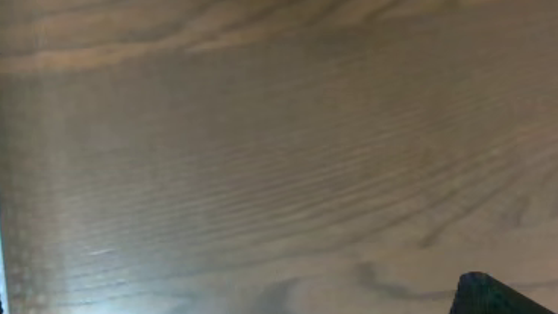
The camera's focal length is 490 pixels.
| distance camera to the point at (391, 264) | 38.7 centimeters. |
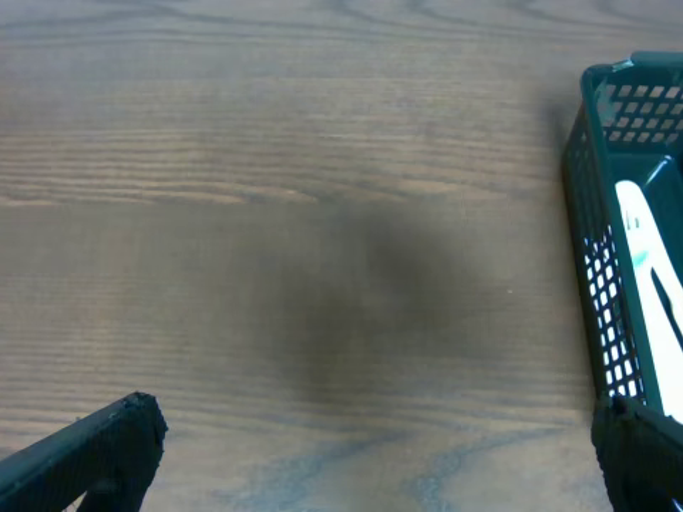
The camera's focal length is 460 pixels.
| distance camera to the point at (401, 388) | 31.6 centimeters. |
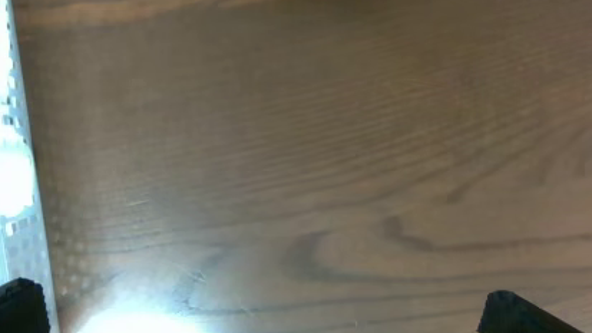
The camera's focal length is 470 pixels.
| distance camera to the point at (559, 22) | 38.3 centimeters. |
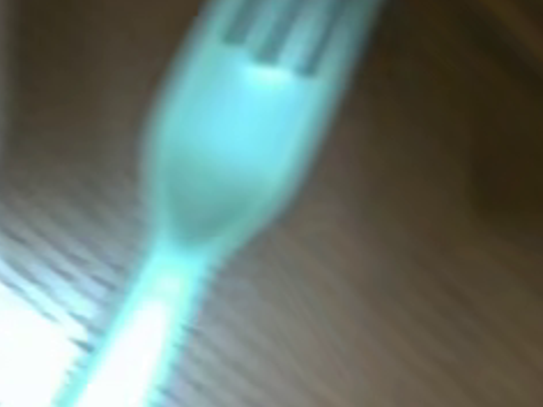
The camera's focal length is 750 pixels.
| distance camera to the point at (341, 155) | 13.8 centimeters. |
